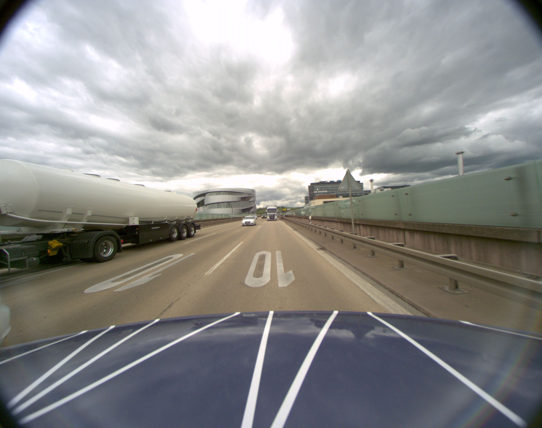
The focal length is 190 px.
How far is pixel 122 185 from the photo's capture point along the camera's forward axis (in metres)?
8.92

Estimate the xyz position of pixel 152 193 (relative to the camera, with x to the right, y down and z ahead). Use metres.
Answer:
(-6.61, -1.24, 10.50)

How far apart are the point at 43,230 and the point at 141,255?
11.0 feet

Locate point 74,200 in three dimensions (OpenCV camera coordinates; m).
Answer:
(-6.51, -0.52, 6.29)

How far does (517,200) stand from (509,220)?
13.4 inches

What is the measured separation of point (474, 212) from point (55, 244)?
1182 centimetres

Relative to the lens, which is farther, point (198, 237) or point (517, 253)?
point (198, 237)

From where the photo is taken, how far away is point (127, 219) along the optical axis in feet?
28.0

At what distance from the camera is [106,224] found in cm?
770

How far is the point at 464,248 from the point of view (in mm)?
3936

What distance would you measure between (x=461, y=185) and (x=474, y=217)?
0.66m

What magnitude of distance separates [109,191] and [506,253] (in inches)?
453

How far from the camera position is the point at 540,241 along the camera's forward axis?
272 cm

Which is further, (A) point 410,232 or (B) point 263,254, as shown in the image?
(B) point 263,254

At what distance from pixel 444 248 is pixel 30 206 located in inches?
428

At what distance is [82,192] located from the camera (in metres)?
6.55

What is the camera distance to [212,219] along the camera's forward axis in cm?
3490

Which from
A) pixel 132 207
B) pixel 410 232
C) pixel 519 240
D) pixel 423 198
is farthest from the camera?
pixel 132 207

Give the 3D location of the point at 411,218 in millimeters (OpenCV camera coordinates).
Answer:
(3942, 75, 5375)

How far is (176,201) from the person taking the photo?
12559mm

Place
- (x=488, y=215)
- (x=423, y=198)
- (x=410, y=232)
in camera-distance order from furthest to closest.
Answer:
(x=410, y=232)
(x=423, y=198)
(x=488, y=215)

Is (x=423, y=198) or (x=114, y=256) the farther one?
(x=114, y=256)

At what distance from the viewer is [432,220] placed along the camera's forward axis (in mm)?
4650
